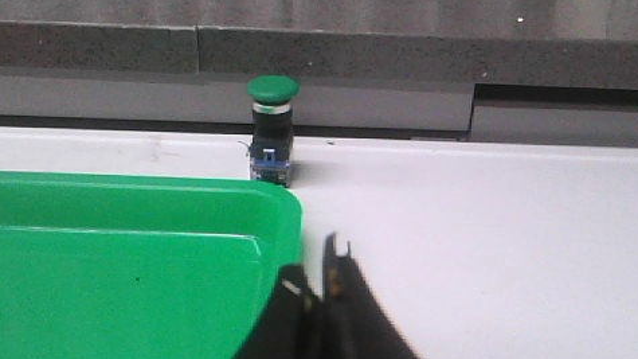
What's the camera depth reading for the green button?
around 46.9 cm
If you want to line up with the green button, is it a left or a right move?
left
